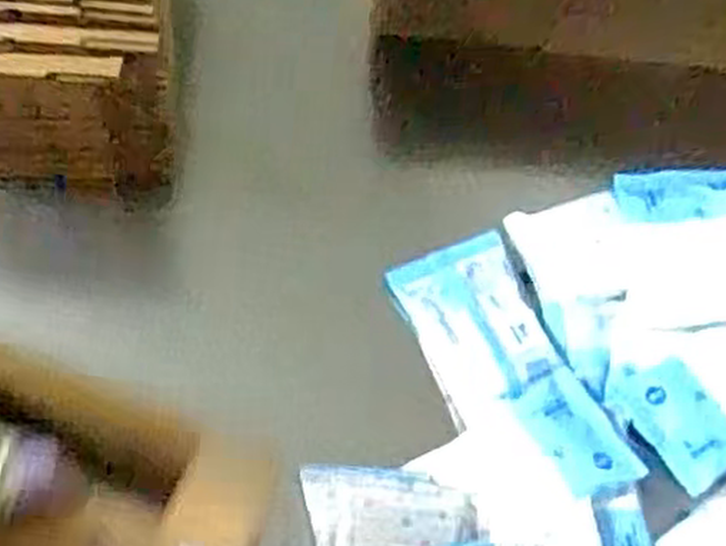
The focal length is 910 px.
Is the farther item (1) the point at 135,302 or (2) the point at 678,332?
(1) the point at 135,302

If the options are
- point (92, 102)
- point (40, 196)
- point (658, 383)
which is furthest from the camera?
point (40, 196)

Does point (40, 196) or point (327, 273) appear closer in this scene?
point (40, 196)

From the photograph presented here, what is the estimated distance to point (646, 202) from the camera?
2.499 feet

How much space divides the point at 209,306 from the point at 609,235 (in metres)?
0.477

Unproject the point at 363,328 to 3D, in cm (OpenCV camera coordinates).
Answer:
(-0.1, 6.5, 106.9)

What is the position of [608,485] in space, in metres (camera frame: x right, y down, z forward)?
(0.164, 0.147, 0.650)

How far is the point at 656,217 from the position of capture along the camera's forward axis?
756mm

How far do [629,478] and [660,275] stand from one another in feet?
0.519

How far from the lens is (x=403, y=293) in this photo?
70.5 centimetres

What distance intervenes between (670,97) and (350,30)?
29.7 centimetres

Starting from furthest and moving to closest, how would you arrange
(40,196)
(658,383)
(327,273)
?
(327,273), (40,196), (658,383)

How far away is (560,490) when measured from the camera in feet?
2.055

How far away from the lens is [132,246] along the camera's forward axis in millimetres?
1057

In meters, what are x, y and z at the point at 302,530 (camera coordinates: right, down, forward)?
(-0.039, 0.168, 0.582)

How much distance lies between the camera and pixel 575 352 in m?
0.702

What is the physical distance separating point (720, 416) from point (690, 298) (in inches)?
3.53

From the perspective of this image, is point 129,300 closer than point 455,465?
No

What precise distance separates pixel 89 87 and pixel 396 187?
46.9 centimetres

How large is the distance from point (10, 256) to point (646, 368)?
0.718m

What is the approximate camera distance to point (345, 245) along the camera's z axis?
1051 millimetres

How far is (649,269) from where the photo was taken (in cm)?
73.4

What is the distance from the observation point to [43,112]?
2.033ft
